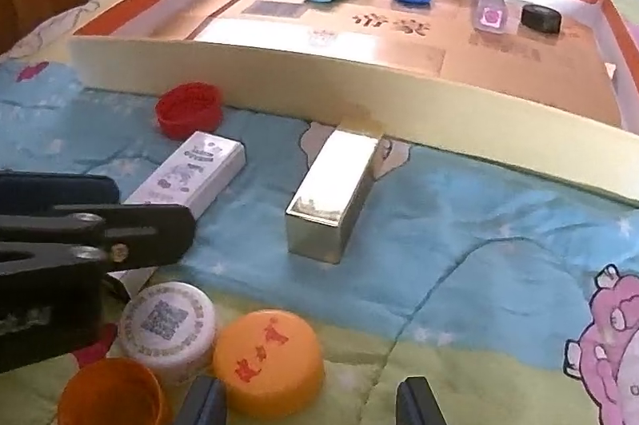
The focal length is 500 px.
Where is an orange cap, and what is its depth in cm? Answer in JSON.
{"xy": [268, 361], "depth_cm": 12.5}
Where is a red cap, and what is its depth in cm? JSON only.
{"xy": [188, 109], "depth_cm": 21.0}
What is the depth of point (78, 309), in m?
0.08
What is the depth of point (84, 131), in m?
0.21
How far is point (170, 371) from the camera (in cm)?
12.6
